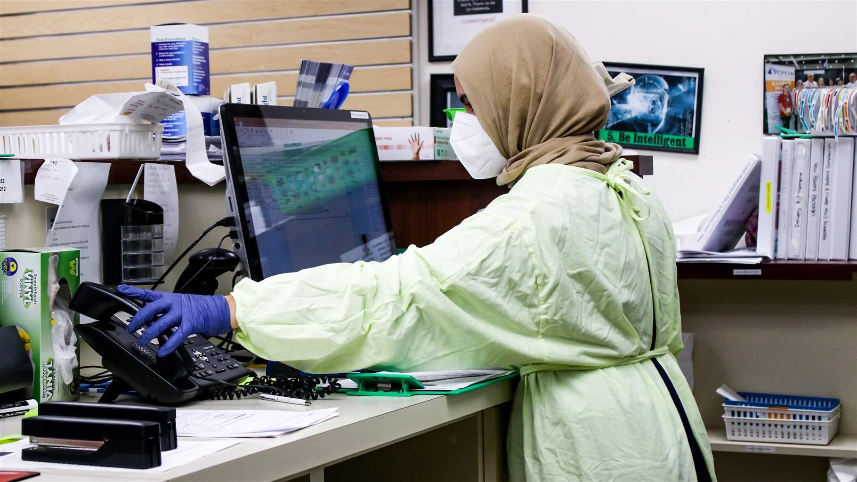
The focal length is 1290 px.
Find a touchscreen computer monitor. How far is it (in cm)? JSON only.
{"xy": [303, 188], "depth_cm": 221.1}
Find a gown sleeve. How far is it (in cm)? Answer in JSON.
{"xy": [404, 307], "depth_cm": 181.5}
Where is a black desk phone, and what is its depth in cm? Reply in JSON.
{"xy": [144, 358], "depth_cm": 185.7}
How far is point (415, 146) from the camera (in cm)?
251.5
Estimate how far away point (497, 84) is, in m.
2.097
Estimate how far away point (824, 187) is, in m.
2.905
